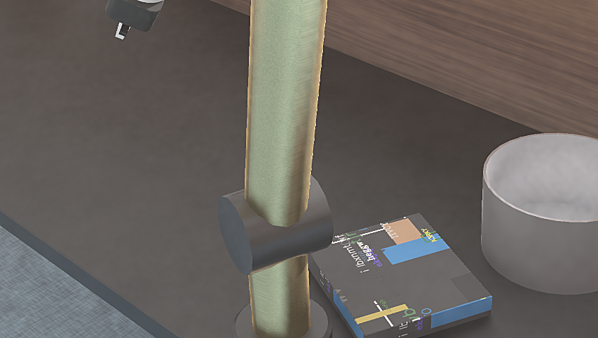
Which of the two, the spot at (466, 320) or the spot at (386, 92), is further from the camera?
The spot at (386, 92).
Find the depth of the spot at (419, 251).
Approximately 113.3 cm.
When you look at this photo, can you tell me which of the two, the box seen at (398, 281) or the spot at (72, 41), is positioned farther away from the camera that took it?
The spot at (72, 41).
Can you estimate how far the box seen at (398, 281) is from the spot at (466, 320)?
Approximately 8.0 cm.
Is the spot at (293, 299) farther from the camera than the spot at (517, 146), or is it the other way around?
The spot at (517, 146).
depth of the spot at (133, 270)
Approximately 116.8 cm.
